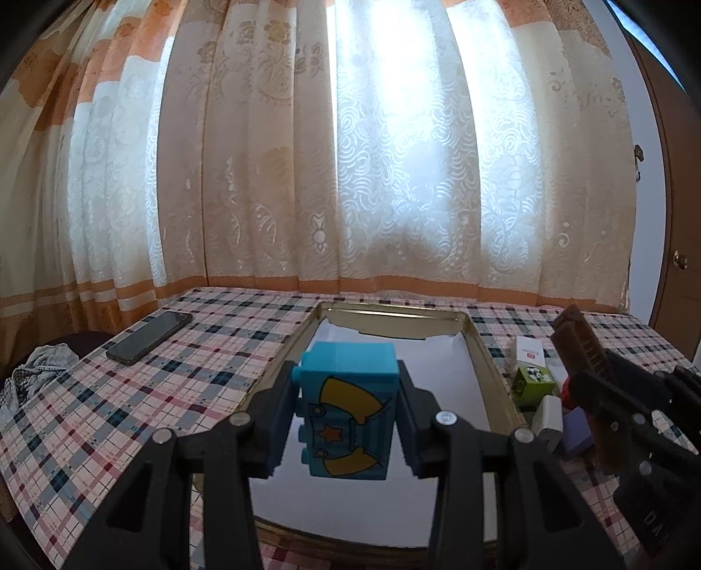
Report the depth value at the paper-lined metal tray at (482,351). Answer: about 25.0cm
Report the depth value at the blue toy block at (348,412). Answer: about 9.9cm
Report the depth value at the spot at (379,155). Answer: about 44.0cm
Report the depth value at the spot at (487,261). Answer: about 46.7cm
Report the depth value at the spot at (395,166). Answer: about 45.9cm
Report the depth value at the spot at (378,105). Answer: about 39.7cm
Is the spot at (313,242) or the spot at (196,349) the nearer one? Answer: the spot at (196,349)
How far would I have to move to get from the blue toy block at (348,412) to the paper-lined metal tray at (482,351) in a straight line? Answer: about 20.9cm
